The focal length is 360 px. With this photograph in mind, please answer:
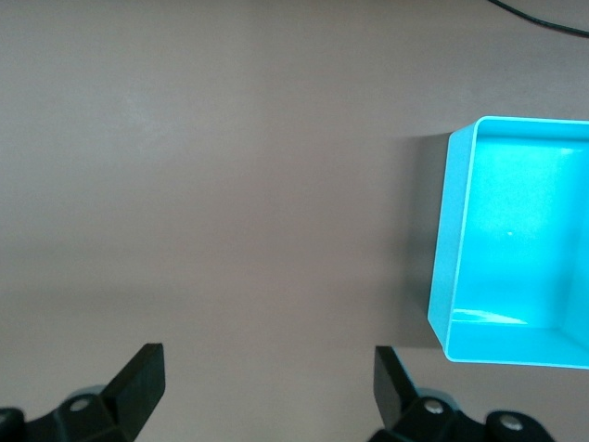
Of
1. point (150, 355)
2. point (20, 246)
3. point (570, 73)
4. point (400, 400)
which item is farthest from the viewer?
point (20, 246)

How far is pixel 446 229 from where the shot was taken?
0.503 m

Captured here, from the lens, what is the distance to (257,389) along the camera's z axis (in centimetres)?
59.8

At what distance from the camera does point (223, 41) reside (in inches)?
20.51

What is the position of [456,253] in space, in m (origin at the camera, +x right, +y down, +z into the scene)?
(0.202, 0.040, 0.443)

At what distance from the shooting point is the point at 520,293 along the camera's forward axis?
55.4 centimetres

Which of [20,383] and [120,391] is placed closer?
[120,391]

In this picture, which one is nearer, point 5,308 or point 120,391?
point 120,391

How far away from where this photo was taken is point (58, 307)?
0.588 m

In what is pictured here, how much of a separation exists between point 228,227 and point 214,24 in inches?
11.76

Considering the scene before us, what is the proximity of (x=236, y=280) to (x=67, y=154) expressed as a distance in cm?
32.7

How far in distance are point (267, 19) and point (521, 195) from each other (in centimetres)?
45.7

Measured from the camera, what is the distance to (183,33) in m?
0.521

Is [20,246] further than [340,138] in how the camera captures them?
Yes

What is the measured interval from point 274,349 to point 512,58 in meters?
0.571

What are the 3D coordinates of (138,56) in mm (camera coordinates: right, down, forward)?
(-230, -243, 527)

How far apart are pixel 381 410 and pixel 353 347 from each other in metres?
0.473

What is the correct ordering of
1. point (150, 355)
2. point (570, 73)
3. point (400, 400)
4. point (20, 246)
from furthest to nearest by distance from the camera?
point (20, 246), point (570, 73), point (150, 355), point (400, 400)

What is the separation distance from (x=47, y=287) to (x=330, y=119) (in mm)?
528

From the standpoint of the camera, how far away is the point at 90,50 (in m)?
0.528

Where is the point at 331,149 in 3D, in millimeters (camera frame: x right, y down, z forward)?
(56, -108, 538)

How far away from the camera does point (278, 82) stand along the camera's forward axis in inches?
20.75

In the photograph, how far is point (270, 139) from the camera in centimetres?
53.9
